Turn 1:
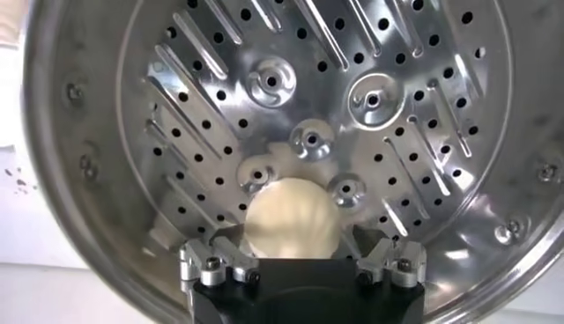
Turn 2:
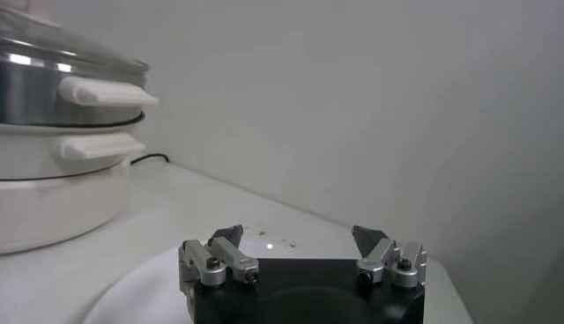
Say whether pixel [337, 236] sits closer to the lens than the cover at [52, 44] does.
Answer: no
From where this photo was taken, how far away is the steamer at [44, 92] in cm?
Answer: 26.8 centimetres
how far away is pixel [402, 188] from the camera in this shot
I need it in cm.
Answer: 57.2 centimetres
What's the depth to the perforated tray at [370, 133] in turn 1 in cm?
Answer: 21.2 centimetres
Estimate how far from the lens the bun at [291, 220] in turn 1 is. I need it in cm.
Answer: 23.0 centimetres
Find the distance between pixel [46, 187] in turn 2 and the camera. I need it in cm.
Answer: 30.0 centimetres
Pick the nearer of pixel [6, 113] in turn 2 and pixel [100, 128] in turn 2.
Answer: pixel [6, 113] in turn 2
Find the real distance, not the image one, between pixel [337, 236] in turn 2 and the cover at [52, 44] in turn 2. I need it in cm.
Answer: 50.3 centimetres
